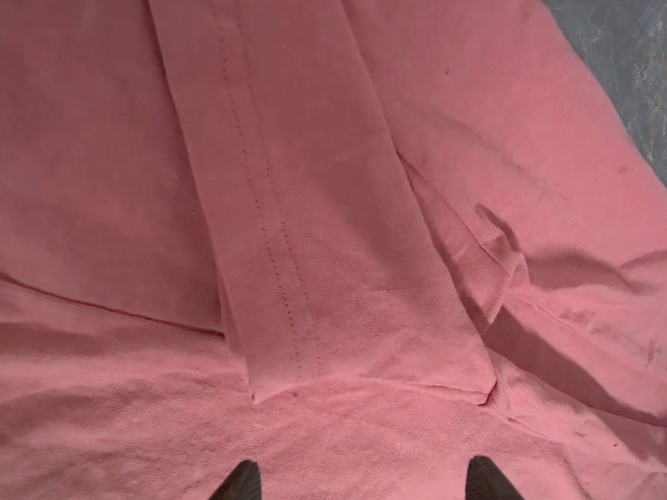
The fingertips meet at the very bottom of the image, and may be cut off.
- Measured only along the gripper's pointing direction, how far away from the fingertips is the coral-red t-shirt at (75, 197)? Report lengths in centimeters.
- Around 3.3cm
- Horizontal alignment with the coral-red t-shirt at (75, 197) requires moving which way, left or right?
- Left
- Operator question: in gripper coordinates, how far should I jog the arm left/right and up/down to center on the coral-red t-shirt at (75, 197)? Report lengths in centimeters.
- Left 7.5cm; up 6.4cm
